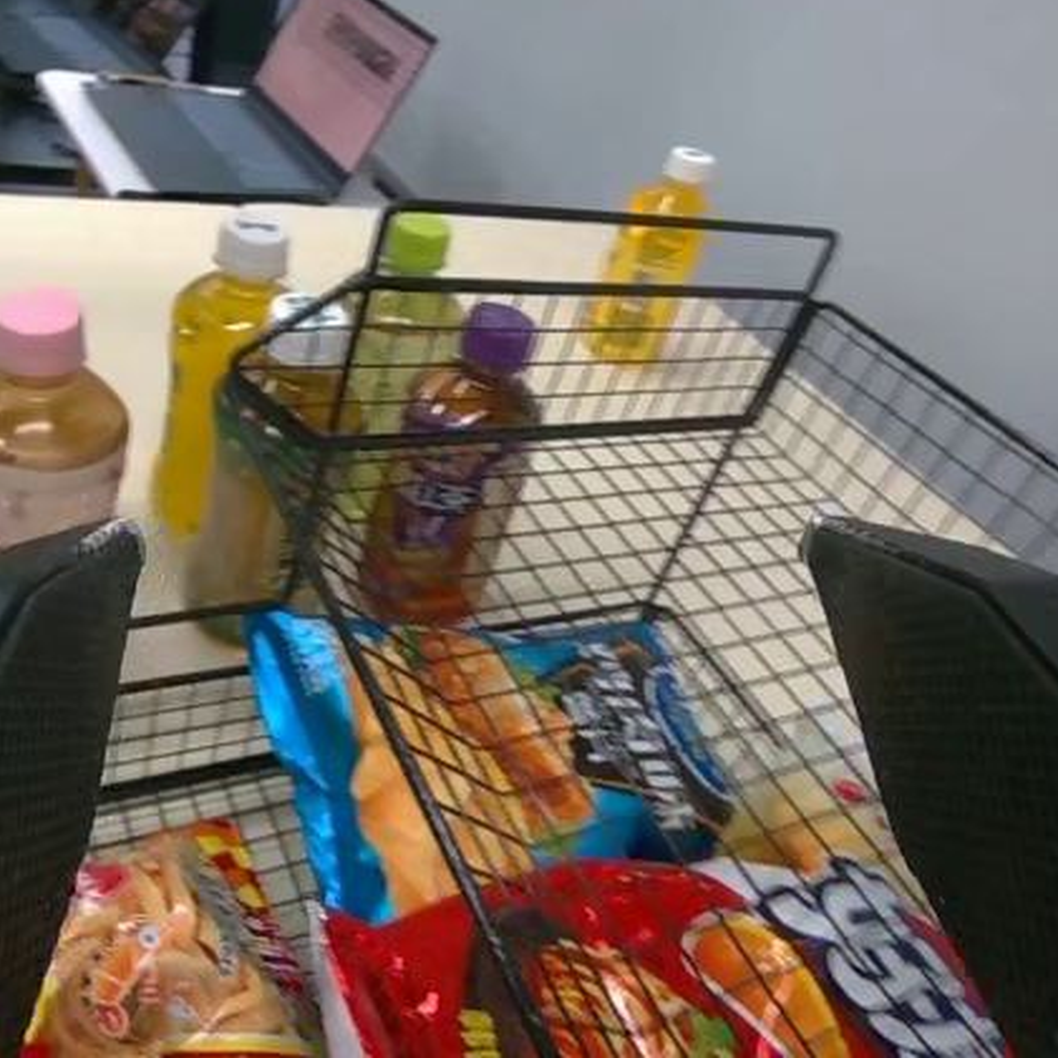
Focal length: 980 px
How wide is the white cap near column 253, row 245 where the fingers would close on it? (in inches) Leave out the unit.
1.1
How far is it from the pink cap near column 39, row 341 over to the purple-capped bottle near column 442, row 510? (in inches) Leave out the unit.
6.3
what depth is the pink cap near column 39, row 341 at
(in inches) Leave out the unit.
12.1
